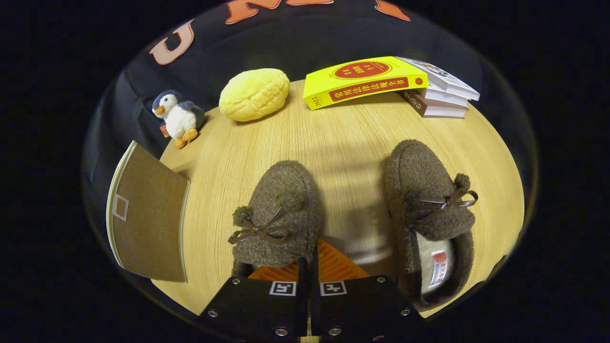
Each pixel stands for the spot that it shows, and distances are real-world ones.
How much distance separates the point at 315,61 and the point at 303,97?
0.305 meters

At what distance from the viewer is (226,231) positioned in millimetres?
203

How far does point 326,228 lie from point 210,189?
0.741 ft

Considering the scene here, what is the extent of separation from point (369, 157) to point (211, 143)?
36.0 centimetres

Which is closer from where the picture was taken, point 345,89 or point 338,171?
point 338,171

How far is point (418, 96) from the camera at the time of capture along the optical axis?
0.215 meters

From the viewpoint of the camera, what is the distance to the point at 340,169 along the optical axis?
21.2cm

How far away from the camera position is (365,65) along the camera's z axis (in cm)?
24.5

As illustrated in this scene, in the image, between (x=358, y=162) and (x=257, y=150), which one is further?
(x=257, y=150)

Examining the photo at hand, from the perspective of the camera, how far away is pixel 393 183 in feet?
0.449

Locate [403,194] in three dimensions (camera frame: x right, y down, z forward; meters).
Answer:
(0.085, 0.017, 0.123)

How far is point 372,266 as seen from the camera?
140mm

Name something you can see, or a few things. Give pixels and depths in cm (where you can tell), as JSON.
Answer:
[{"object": "table", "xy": [343, 143], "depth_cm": 23.2}, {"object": "bread-shaped cushion", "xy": [254, 94], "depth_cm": 25.0}, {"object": "box lid", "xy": [147, 216]}, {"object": "top book", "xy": [364, 81], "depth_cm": 21.7}]

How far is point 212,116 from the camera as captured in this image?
0.413 meters

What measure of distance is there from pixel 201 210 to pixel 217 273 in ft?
0.437

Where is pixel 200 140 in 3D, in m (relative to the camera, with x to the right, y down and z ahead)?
(-0.313, -0.123, 0.356)

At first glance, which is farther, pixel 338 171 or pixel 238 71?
pixel 238 71

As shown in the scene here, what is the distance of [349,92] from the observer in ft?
0.809
